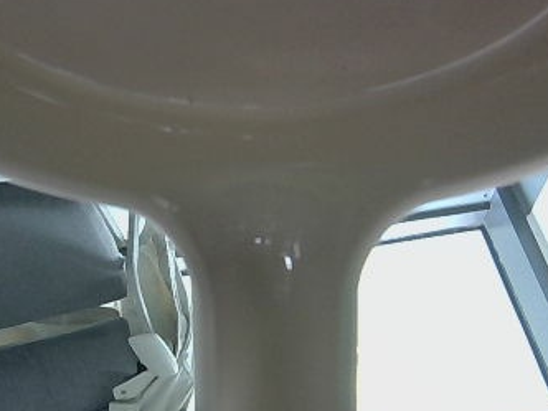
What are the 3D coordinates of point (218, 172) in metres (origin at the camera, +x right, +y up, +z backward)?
(-0.011, 0.007, -0.154)

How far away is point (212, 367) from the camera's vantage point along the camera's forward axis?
0.137 meters

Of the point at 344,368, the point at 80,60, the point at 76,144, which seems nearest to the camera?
the point at 344,368

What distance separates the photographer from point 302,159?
0.528 ft

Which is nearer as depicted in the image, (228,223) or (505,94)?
(228,223)

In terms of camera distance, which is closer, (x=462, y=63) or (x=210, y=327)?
(x=210, y=327)

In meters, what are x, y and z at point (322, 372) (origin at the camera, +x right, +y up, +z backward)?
(0.009, -0.029, -0.134)

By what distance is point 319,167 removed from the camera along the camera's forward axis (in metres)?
0.156

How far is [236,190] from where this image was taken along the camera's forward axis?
149 millimetres

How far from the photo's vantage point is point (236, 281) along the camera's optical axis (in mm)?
140

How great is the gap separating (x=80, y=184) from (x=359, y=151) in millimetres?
57

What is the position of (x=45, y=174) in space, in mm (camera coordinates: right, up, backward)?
(-43, 6, -144)

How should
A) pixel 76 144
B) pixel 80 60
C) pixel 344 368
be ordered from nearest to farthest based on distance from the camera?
1. pixel 344 368
2. pixel 76 144
3. pixel 80 60

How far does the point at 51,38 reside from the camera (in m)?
0.184

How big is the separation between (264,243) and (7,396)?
58.06 inches

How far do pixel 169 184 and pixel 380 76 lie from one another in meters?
0.068

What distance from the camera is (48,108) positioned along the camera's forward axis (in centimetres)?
17.2

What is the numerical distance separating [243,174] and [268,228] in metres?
0.015

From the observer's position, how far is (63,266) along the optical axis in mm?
1409

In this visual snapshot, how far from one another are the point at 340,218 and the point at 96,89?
0.247 ft

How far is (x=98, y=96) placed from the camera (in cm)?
18.3

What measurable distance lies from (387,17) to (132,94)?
0.064m

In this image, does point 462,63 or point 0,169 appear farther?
point 462,63
